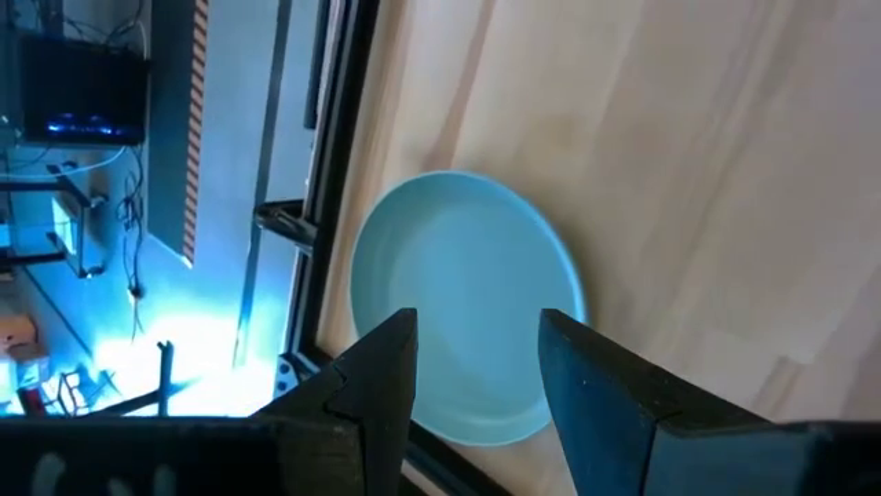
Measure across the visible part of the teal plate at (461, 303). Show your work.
Actual size: about 18.4 cm
Edge pixels: (393, 188), (549, 422)
Size in the image = sqrt((549 - 393)^2 + (422 - 188)^2) = 281 px
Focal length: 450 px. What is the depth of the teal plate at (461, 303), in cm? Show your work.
Depth = focal length * actual size / size in the image = 450 * 18.4 / 281 = 29.5 cm
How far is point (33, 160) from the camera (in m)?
2.77
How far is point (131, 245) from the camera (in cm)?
270.0
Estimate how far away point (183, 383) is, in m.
2.54
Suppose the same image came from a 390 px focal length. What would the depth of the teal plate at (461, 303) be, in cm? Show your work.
Depth = focal length * actual size / size in the image = 390 * 18.4 / 281 = 25.5 cm
